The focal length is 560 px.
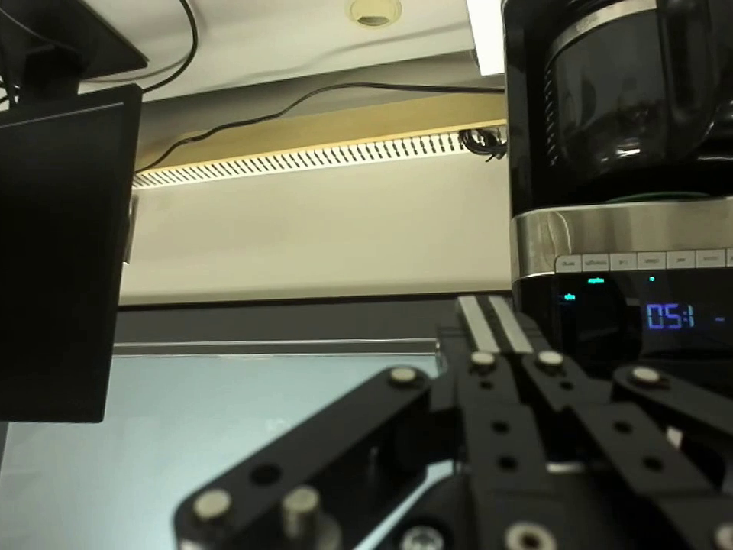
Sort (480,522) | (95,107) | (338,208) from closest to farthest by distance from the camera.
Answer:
(480,522)
(95,107)
(338,208)

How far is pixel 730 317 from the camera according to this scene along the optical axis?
0.33 metres

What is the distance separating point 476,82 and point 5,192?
0.58 m

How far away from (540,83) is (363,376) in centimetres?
46.1

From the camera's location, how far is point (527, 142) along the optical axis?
450 millimetres

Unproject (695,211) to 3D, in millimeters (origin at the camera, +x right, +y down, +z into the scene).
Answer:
(200, -38, 336)

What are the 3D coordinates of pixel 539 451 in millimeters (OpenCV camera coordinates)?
(28, 29, 91)

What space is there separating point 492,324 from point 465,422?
0.179 feet

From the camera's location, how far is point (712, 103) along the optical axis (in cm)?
32.8

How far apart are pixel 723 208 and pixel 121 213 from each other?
0.50m

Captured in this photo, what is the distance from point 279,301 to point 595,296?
0.53m

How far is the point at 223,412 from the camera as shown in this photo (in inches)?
34.83

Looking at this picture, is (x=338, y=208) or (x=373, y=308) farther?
(x=338, y=208)

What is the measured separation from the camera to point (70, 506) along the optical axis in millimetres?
992

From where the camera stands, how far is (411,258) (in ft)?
2.50

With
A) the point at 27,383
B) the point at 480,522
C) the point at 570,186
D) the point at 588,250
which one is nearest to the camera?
the point at 480,522

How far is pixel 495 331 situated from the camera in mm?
146

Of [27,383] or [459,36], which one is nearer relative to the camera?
[27,383]

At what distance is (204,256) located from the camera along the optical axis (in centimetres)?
86.9

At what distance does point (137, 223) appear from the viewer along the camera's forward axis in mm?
927

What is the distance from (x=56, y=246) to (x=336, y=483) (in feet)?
1.86

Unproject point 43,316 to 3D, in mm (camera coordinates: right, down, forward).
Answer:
(-313, 41, 552)

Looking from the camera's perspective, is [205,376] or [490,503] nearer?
[490,503]
